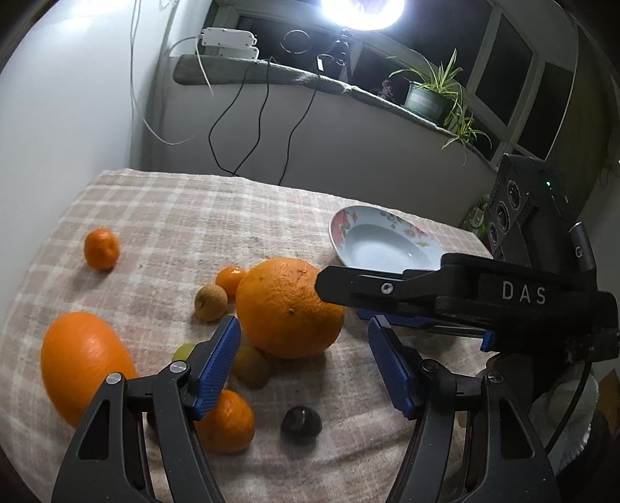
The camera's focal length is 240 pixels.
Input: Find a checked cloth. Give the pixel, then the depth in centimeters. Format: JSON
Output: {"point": [217, 216], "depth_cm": 26}
